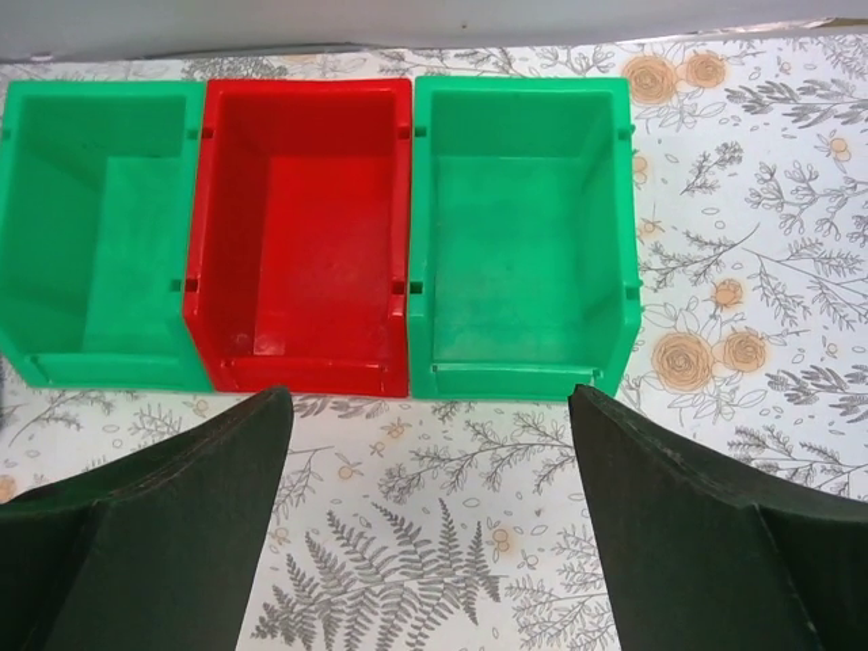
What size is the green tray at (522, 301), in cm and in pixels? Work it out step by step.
True size ≈ 18.3 cm
Edge pixels: (522, 397), (525, 79)
Size in the image = √((525 − 522)² + (397 − 79)²) = 318 px
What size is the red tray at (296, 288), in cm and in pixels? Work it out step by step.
True size ≈ 17.9 cm
Edge pixels: (295, 390), (298, 82)
Size in the image = √((298 − 295)² + (390 − 82)²) = 308 px
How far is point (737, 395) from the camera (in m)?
0.341
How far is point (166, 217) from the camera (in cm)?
37.6
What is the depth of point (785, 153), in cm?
36.5
